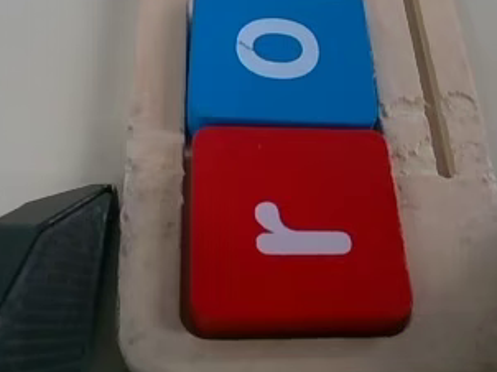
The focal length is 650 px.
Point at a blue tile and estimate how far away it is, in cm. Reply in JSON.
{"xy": [278, 50], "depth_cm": 10.4}
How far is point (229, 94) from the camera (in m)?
0.099
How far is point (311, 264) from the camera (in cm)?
8.7
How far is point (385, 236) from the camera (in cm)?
9.0
